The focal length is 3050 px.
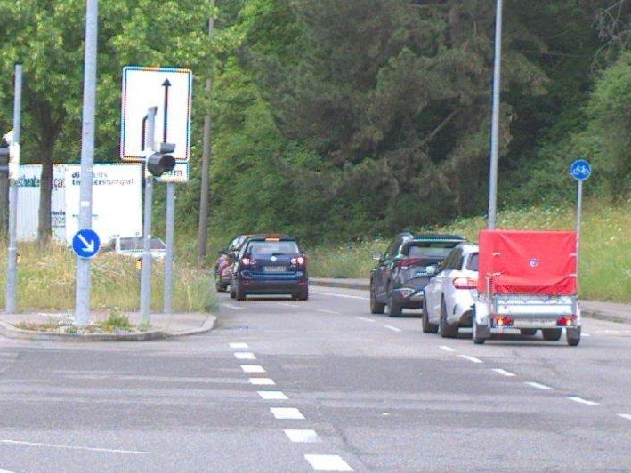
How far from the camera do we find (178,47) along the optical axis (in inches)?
2445

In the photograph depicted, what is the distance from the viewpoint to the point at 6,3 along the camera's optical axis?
61.6 m

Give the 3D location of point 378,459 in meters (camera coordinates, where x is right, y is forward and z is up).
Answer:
(0.43, 20.82, -1.51)

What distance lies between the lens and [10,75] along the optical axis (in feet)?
199

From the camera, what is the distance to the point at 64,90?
63850mm

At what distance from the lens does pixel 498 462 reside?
809 inches

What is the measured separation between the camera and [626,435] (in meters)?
24.0

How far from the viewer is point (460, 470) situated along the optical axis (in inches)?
769

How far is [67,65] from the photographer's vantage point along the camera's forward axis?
60.8 m

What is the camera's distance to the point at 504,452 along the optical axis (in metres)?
21.8
